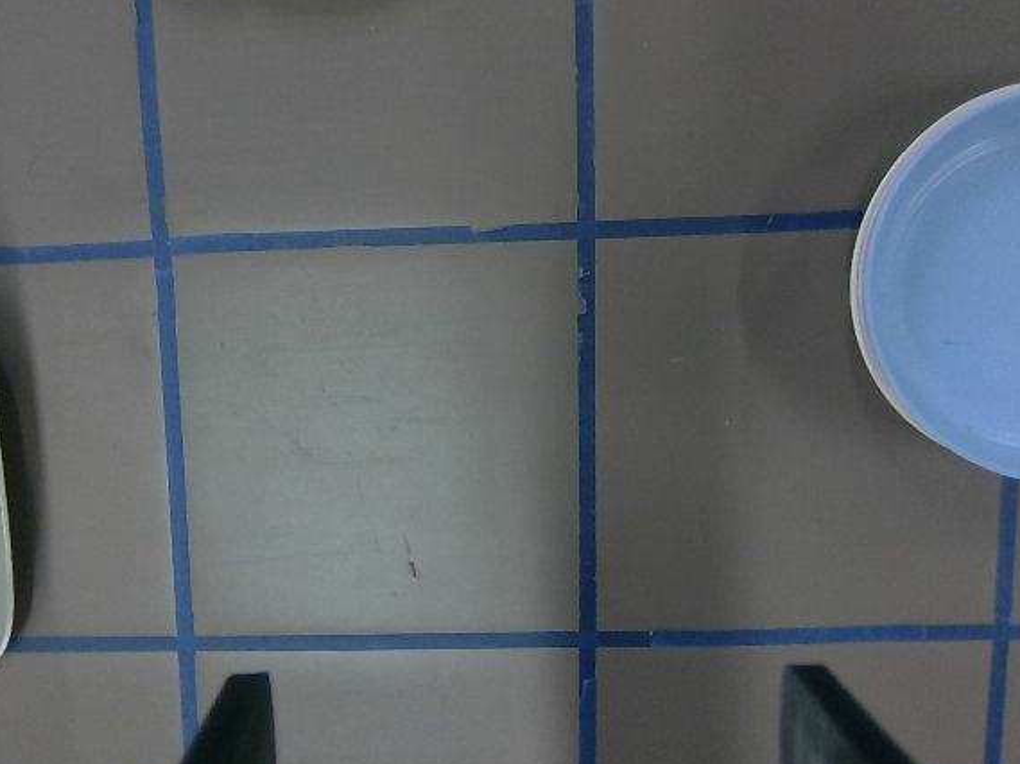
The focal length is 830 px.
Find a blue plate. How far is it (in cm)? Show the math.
Pixel: (940, 255)
Edge pixels: (938, 122), (938, 442)
Span in pixels = 442 - 122 = 320 px
Real span ≈ 16.9 cm
Distance from the camera = focal length · real span / span in pixels = 830 · 16.9 / 320 = 43.8 cm
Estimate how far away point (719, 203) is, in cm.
46.0
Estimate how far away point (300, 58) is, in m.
0.458
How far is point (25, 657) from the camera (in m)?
0.511
